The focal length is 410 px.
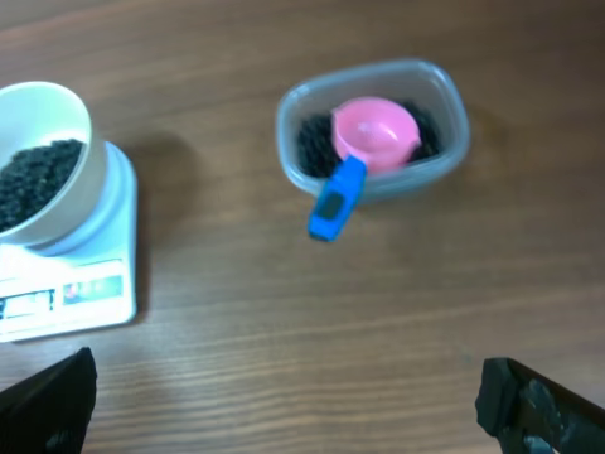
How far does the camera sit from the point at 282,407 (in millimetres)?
351

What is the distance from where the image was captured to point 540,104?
42.1 centimetres

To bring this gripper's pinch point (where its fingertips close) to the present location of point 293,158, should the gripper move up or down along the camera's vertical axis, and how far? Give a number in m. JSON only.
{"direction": "up", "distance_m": 0.095}

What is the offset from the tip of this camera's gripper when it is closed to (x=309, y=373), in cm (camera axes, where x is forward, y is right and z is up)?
(26.3, 0.8, -9.4)

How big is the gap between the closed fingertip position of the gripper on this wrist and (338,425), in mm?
280

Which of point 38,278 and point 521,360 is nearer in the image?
point 521,360

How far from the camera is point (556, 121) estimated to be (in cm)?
41.1

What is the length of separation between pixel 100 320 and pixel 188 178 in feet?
0.562

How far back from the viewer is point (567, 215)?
375mm

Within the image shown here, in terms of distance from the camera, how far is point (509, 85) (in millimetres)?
434

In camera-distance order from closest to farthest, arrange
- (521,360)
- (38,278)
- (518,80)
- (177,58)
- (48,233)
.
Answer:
(521,360) < (48,233) < (38,278) < (518,80) < (177,58)

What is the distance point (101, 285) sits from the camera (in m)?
0.396

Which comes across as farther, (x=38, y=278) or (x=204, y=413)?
(x=38, y=278)

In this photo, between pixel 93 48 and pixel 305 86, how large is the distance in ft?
1.169

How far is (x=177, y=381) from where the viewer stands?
37.2cm

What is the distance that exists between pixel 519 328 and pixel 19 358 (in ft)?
1.555

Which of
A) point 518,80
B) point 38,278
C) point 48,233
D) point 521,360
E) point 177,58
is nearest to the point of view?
point 521,360

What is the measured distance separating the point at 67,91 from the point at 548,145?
18.49 inches

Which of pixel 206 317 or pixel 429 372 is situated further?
pixel 206 317

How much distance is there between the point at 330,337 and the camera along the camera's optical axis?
0.367 meters

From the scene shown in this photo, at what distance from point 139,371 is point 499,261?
0.347 m

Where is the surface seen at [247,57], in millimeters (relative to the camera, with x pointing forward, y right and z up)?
(503, -68, 210)

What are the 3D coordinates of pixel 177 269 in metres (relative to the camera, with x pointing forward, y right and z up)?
(0.412, -0.127, -0.043)

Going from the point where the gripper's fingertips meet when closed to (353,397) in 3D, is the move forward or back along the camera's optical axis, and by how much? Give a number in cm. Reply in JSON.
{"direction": "forward", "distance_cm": 25.1}

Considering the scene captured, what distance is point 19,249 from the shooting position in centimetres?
42.0

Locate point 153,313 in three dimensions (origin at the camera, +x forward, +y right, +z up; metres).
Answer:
(0.399, -0.147, -0.085)

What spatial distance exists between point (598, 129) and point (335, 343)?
0.329m
